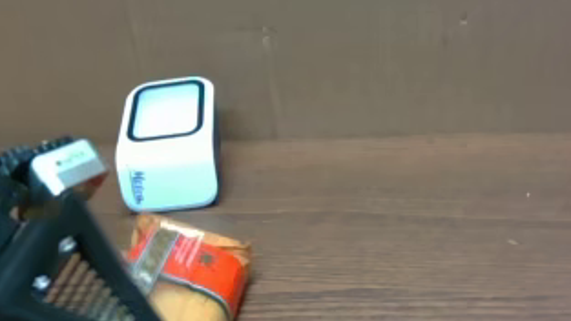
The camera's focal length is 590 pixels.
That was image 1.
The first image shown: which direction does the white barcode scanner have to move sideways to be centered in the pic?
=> right
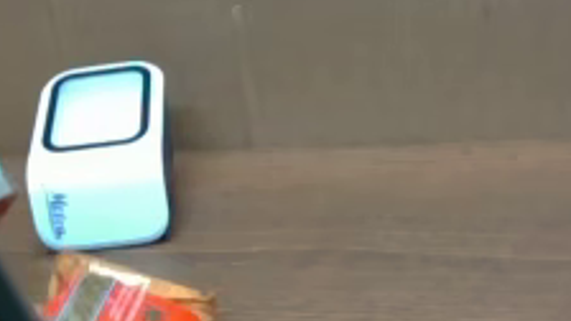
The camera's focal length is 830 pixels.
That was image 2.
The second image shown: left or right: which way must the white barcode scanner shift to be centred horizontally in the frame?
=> right
